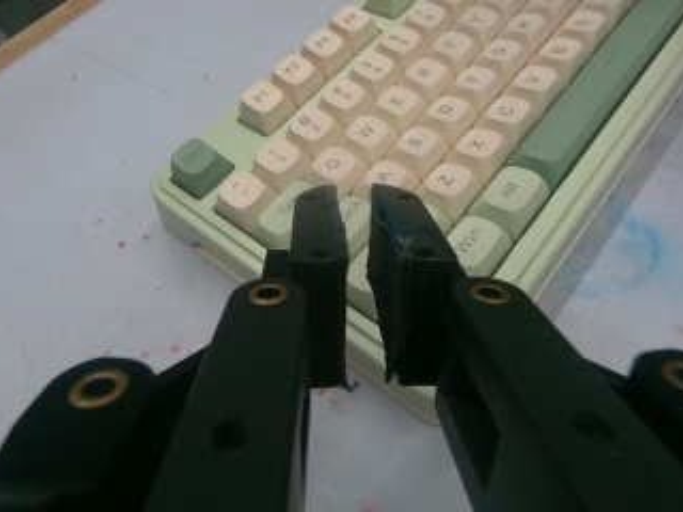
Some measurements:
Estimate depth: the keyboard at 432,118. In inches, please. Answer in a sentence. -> From the lens, the keyboard at 432,118 is about 6.7 inches away.
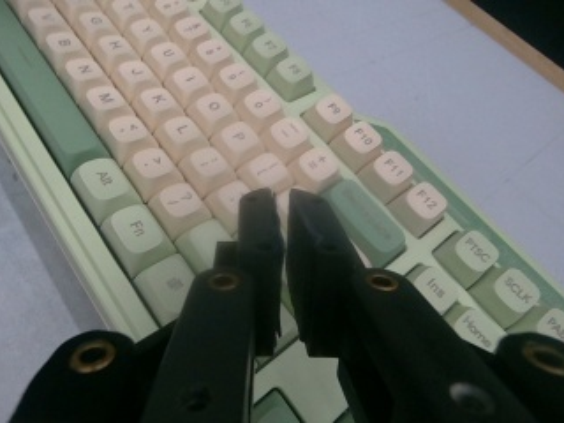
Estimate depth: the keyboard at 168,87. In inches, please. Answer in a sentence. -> From the lens, the keyboard at 168,87 is about 6.6 inches away.
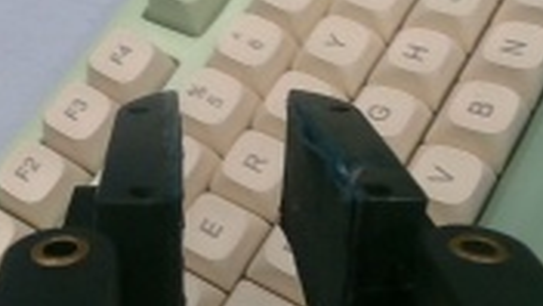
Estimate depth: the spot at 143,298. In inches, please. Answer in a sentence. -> From the lens, the spot at 143,298 is about 3.3 inches away.
